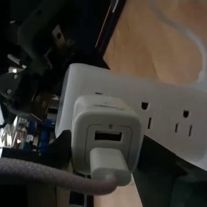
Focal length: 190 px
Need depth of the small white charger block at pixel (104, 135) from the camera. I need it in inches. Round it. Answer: 3 in
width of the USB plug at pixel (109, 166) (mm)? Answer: 14 mm
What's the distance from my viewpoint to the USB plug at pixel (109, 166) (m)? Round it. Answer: 0.07 m
